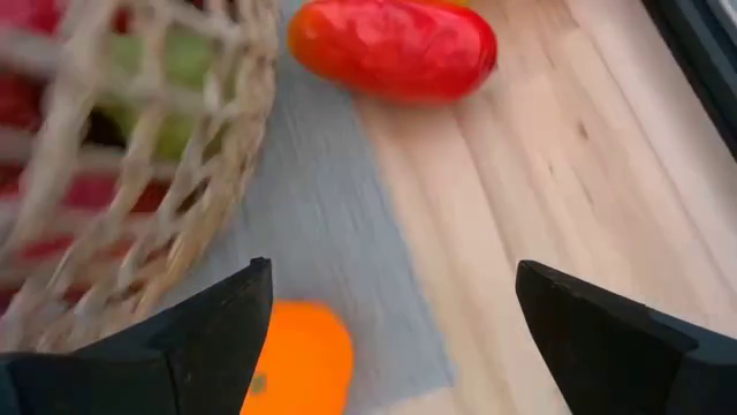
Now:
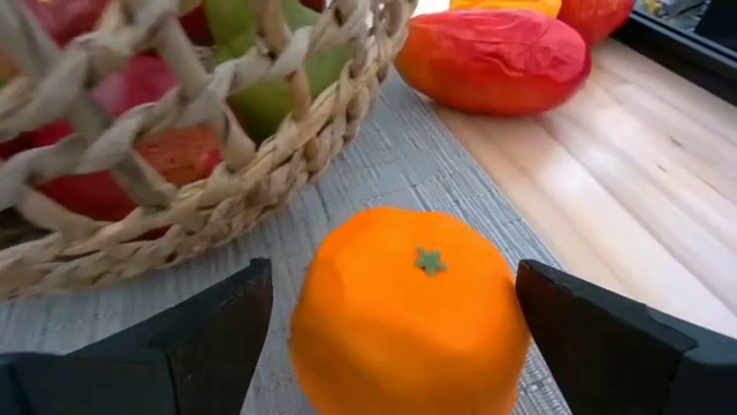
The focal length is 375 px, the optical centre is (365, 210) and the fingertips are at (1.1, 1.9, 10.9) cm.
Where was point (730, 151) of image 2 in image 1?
[635, 145]
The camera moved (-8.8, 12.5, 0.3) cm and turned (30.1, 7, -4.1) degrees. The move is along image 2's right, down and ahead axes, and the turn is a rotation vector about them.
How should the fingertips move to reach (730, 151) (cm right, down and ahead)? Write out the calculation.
In image 1: (635, 145)
Lens distortion: small
Corrected for the turn = (635, 145) rotated by (-30.1, -7, 4.1) degrees = (581, 364)
Parallax in y = 364 - 151 = 213 px
Pixels from centre = 364 - 210 = 154 px
Depth = (focal length · move down - pixels from centre · move ahead) / parallax = (375 · 12.5 - 154 · 0.3) / 213 = (4687.5 - 46.2) / 213 = 4641.3 / 213 = 21.8 cm
Right of the camera ≈ 21.5 cm
Down from the camera ≈ -3.5 cm
From the fingertips = (right, down, depth) - fingertips = (21.5, -3.5, 21.8) - (1.1, 1.9, 10.9) = (20.4, -5.4, 10.9) cm
Would closing now pinch that exact spot? no
